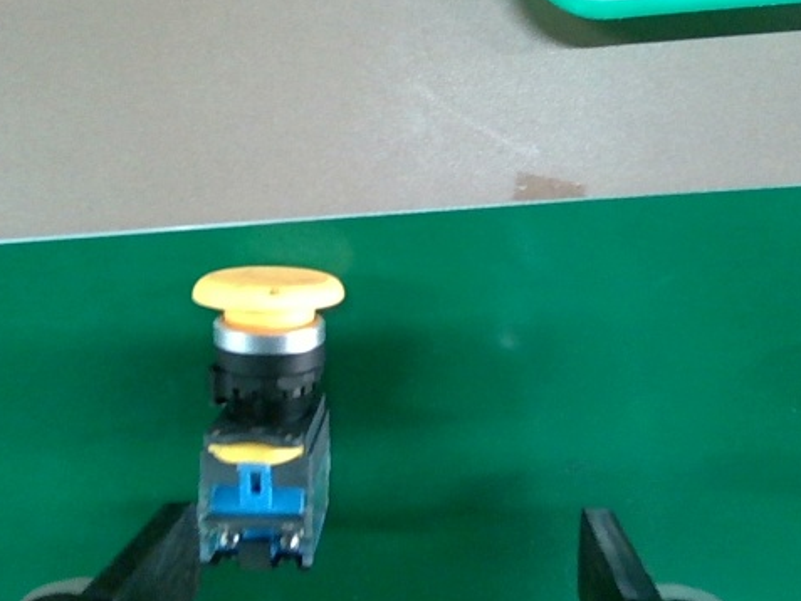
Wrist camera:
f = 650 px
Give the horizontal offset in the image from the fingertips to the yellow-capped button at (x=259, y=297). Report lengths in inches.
left by 1.3 inches
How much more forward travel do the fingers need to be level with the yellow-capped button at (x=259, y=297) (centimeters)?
0.5 centimeters
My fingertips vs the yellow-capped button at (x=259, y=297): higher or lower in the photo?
lower
